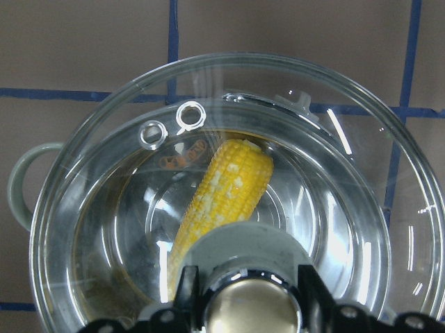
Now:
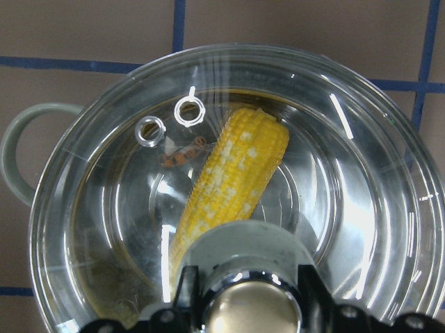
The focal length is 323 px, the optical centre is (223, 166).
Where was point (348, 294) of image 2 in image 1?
hidden
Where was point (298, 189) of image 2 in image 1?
[285, 211]
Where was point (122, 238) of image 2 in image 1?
[120, 257]
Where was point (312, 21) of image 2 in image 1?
[298, 53]
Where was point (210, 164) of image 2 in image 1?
[200, 191]
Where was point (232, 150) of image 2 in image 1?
[220, 179]
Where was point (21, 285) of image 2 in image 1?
[25, 301]
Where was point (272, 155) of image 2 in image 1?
[257, 184]
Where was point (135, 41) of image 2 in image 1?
[132, 73]
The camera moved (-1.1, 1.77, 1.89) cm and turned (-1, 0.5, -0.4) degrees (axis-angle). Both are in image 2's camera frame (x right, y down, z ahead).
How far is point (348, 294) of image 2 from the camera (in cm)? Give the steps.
Match in image 1: hidden, so can't triangulate
Depth by eye: about 23.6 cm
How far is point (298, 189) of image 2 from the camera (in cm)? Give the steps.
Match in image 1: (285, 211)
Lens distortion: small
Corrected for the turn = (285, 211) rotated by (1, -0.5, 0.4) degrees = (282, 206)
Shift in y = 206 - 189 = 17 px
Pixels from centre = 206 - 166 = 40 px
Depth = (focal length * move down - pixels from centre * move ahead) / shift = (323 * 1.77 - 40 * 1.89) / 17 = (571.71 - 75.6) / 17 = 496.11 / 17 = 29.2 cm
